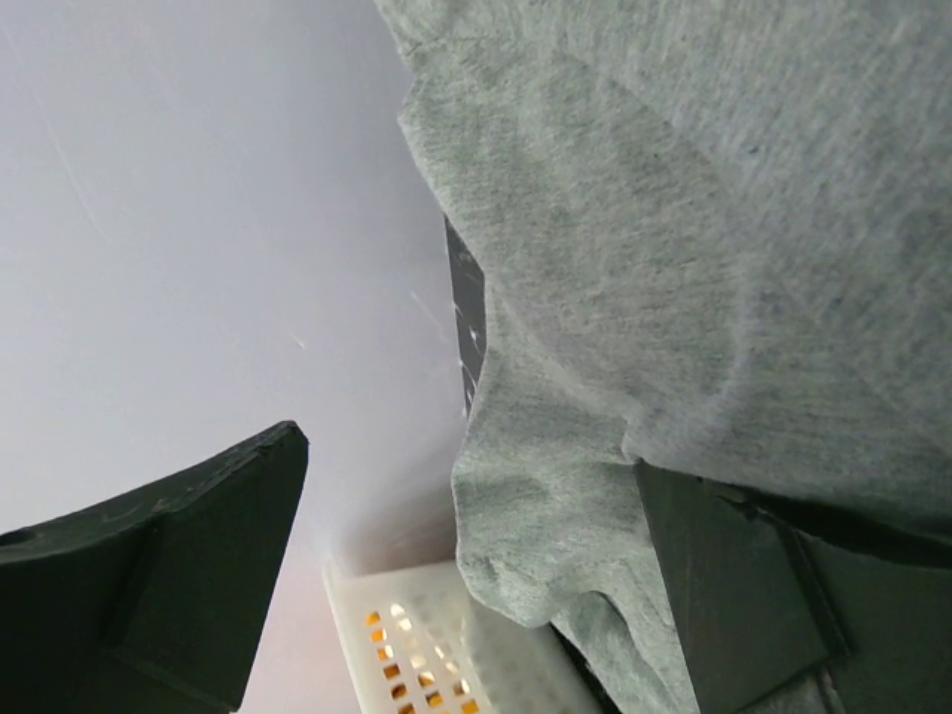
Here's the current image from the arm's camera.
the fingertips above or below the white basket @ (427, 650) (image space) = Above.
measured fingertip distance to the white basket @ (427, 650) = 0.20 meters.
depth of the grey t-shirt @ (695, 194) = 0.09 meters.
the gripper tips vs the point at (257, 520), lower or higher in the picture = Higher.
